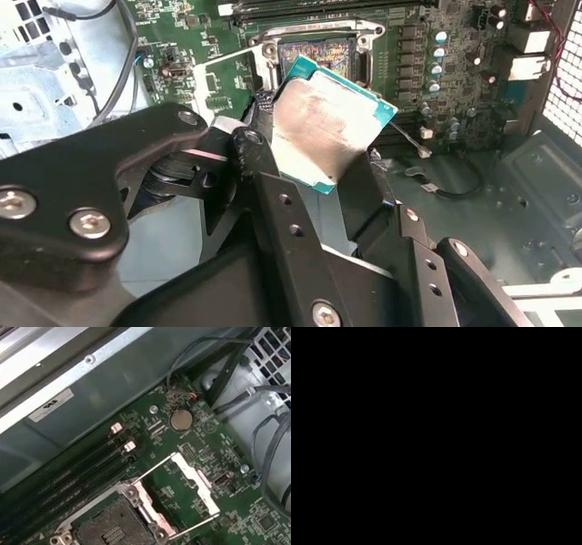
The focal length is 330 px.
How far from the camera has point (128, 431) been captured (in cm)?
31.4

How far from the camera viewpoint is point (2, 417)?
162mm

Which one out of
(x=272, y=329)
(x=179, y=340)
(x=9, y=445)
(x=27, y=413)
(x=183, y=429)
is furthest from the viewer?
(x=183, y=429)

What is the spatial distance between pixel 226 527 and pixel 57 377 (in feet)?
0.700

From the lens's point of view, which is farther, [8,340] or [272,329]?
[8,340]

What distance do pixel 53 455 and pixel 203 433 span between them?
0.462 ft

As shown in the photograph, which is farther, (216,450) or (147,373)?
(216,450)

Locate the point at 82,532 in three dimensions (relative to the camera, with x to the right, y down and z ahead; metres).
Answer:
(-0.057, 0.088, 0.293)

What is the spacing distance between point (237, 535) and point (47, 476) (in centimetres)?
18.4

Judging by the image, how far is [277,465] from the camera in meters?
0.327

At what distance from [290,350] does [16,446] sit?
226 mm

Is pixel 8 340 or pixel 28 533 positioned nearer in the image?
pixel 28 533

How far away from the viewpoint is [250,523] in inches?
11.99

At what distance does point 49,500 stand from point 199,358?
0.643 feet

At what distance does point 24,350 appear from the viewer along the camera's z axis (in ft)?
1.147

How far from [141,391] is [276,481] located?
0.156 metres

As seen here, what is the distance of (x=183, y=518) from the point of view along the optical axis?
30.3cm

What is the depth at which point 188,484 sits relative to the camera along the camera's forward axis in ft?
1.013

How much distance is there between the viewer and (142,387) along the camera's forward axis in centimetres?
30.8

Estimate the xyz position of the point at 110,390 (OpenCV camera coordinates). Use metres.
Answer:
(-0.027, -0.034, 0.254)

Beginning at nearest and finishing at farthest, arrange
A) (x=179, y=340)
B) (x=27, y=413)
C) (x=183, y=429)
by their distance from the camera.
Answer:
(x=27, y=413)
(x=179, y=340)
(x=183, y=429)

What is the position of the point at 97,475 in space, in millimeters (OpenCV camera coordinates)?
(-44, 36, 304)

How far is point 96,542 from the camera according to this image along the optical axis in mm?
292
